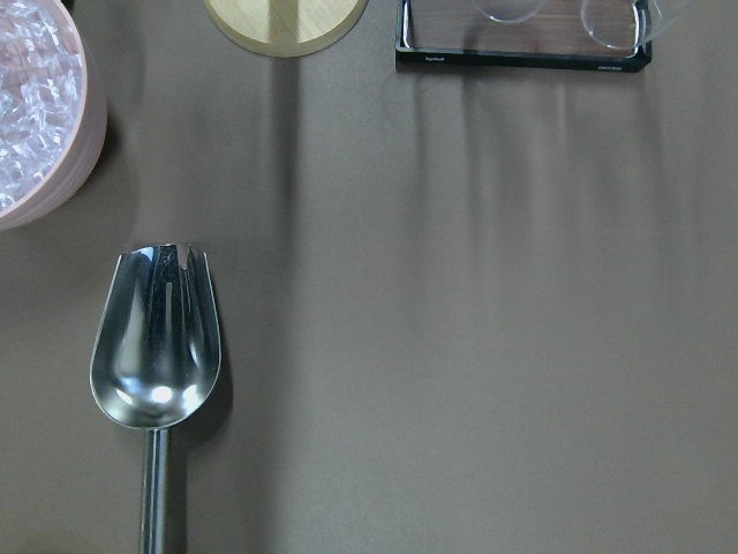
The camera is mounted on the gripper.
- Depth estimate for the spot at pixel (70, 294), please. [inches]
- I'd say 17.4 inches.
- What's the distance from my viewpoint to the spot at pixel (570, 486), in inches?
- About 16.6 inches from the camera.
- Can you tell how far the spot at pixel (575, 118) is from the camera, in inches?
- It's 17.8 inches away.
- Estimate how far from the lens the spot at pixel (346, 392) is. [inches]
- The camera is 17.0 inches from the spot at pixel (346, 392).
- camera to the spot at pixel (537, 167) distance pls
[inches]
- I'd say 17.7 inches.
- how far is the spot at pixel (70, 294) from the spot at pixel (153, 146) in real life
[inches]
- I get 5.6 inches.
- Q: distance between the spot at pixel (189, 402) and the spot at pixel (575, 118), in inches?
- My estimate is 15.3 inches.
